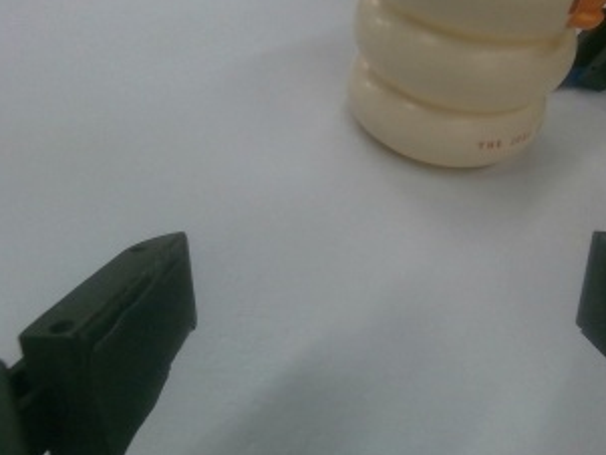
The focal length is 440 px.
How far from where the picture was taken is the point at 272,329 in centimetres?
15.4

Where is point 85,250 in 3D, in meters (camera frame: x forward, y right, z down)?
(0.175, -0.083, 0.009)

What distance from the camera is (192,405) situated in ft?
0.450

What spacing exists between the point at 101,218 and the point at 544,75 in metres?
0.190

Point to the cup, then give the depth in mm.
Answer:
[460,73], 168 mm

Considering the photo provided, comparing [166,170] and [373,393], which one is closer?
[373,393]

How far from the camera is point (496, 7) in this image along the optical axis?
147 millimetres

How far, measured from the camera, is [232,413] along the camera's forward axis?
0.445 ft

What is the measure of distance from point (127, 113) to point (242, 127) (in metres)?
0.059

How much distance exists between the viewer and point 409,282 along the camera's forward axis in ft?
0.550

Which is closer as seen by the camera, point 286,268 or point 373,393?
point 373,393

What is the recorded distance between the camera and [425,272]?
0.561 ft

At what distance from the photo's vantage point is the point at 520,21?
0.489 feet

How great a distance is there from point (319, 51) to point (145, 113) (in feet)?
0.389

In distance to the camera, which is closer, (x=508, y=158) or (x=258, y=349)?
(x=258, y=349)

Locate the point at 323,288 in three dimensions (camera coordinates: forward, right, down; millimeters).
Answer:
(165, 8, 23)

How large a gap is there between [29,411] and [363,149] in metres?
0.185

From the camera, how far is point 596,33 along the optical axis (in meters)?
0.258
